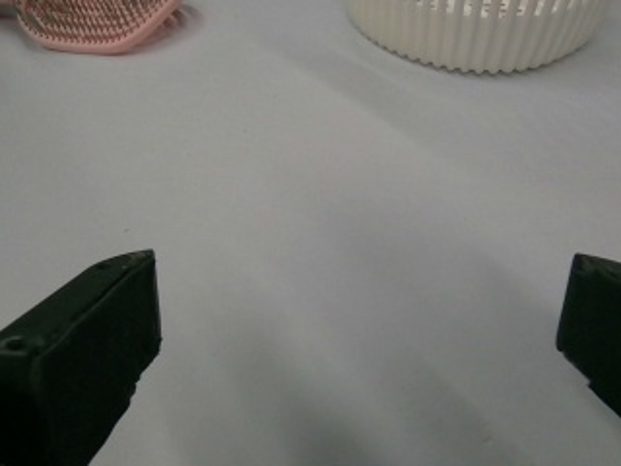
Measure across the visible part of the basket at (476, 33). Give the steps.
Actual size: about 11.6 cm
Opposite edges: (365, 36), (592, 36)
Size in the image = 592 - 365 = 227 px
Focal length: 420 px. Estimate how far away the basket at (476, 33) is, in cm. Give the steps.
Depth = focal length * actual size / size in the image = 420 * 11.6 / 227 = 21.5 cm
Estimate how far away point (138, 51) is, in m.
0.27
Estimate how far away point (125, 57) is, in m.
0.27
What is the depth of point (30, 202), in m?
0.20
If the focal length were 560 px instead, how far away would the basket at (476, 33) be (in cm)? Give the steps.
Depth = focal length * actual size / size in the image = 560 * 11.6 / 227 = 28.6 cm
